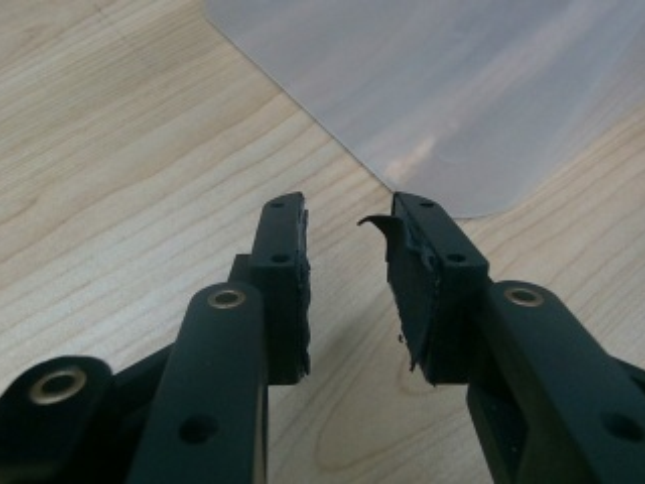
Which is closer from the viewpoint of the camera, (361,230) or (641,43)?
(361,230)

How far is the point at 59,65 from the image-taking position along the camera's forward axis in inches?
7.42

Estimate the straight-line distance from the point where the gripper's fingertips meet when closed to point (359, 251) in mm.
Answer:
32

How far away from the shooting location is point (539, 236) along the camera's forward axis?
0.472ft

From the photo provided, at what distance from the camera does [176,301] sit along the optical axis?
5.41 inches

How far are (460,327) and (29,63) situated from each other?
21.1 cm

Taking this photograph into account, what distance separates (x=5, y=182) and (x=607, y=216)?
214 millimetres

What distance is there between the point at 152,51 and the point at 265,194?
94 millimetres

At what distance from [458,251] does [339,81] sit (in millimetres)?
115

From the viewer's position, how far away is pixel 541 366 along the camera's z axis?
0.197 feet

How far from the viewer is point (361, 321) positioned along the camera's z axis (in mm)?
133

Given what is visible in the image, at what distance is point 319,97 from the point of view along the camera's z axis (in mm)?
173

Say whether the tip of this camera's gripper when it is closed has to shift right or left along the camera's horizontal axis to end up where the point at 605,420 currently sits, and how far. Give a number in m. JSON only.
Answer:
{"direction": "right", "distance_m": 0.025}

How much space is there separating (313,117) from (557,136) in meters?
0.09

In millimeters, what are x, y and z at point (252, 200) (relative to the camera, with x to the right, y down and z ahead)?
(-24, -14, 153)

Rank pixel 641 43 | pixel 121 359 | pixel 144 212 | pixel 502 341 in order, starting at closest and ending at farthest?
pixel 502 341, pixel 121 359, pixel 144 212, pixel 641 43

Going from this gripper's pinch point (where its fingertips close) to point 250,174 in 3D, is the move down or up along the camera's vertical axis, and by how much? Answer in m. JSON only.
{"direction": "up", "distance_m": 0.026}

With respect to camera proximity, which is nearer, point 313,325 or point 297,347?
point 297,347

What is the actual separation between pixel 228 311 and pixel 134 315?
7.7 cm

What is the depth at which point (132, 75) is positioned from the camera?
0.601ft

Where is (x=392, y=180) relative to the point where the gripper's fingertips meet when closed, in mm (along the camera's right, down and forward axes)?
(16, -24, 43)

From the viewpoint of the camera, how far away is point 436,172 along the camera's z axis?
15.5cm

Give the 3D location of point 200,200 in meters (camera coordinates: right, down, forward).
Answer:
(-0.043, -0.015, 0.153)

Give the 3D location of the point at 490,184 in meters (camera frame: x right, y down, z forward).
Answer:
(0.059, -0.020, 0.153)

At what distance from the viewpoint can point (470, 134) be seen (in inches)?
6.39

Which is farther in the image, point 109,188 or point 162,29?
point 162,29

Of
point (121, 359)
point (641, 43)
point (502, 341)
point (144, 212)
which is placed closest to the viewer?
point (502, 341)
